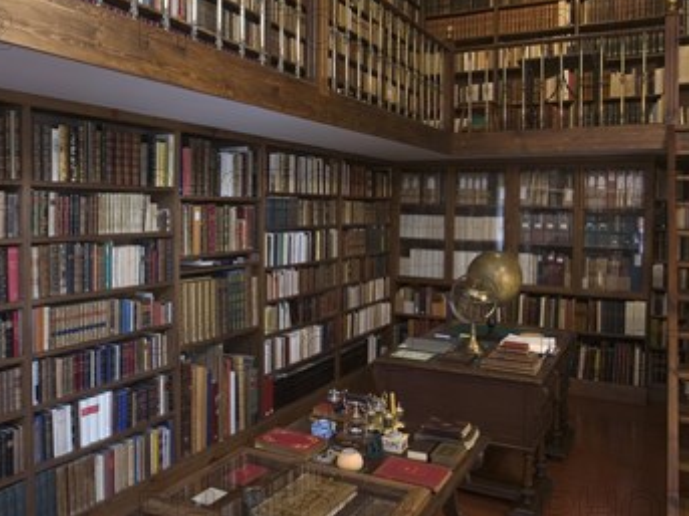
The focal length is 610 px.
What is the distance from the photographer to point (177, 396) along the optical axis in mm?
3373

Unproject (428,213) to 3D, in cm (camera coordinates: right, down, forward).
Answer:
(81, -43, 592)

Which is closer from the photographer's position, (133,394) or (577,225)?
(133,394)

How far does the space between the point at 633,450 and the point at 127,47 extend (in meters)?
3.87

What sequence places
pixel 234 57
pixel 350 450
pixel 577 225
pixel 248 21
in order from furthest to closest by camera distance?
1. pixel 577 225
2. pixel 248 21
3. pixel 234 57
4. pixel 350 450

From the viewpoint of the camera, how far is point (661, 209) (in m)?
5.12

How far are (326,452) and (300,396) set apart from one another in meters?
2.44

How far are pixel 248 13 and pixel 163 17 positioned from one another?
4.42 feet

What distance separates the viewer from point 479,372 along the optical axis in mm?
3094

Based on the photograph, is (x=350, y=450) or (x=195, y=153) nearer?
(x=350, y=450)

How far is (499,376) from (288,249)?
1.89 metres

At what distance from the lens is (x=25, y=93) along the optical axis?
8.18 feet

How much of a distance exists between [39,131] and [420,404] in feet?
7.46

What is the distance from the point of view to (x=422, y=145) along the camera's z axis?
4.48 m

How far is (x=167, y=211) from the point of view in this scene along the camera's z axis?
3.33 m

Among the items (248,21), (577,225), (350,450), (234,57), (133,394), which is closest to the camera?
(350,450)

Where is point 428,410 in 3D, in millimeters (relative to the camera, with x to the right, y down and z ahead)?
(442, 802, 3236)

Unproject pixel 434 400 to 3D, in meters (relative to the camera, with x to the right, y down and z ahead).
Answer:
(0.47, 0.75, 3.23)

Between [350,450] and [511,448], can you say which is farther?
[511,448]

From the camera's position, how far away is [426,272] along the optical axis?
591 centimetres

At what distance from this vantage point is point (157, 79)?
2150 millimetres

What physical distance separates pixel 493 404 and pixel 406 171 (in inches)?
129

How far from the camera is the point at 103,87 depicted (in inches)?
91.3
